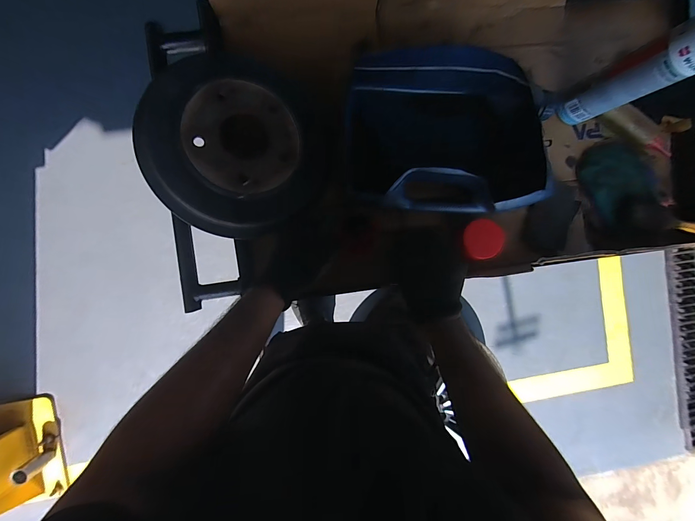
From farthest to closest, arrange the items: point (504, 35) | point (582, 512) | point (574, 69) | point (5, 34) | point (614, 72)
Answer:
point (5, 34) → point (574, 69) → point (504, 35) → point (614, 72) → point (582, 512)

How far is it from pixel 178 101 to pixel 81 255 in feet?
4.42

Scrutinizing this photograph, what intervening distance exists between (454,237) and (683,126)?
48.7cm

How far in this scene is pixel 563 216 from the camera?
21.48 inches

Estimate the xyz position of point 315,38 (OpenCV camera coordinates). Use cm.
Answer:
(-4.9, -34.2, 48.4)

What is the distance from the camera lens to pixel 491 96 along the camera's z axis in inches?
19.85

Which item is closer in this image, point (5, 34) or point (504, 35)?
point (504, 35)

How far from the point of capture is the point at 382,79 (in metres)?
0.48

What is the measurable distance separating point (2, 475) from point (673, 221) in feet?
6.98

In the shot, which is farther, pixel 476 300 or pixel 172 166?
pixel 476 300

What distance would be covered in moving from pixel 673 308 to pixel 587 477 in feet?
3.09

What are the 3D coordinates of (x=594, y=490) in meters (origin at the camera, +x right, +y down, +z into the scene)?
(1.251, 1.166, 1.592)

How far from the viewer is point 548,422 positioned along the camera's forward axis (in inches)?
62.82

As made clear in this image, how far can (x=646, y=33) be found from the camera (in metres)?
0.54

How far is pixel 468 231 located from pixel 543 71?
33.5cm

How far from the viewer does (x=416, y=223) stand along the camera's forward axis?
0.51 m

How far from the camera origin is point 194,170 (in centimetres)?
40.8

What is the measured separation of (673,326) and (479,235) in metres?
1.80

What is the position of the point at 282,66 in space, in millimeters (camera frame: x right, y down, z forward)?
(-102, -305, 495)

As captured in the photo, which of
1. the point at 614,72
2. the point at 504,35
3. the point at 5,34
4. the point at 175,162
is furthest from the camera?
the point at 5,34

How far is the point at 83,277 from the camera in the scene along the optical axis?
1.36 meters

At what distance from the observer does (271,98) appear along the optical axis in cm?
43.8

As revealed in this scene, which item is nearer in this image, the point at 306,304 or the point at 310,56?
the point at 310,56
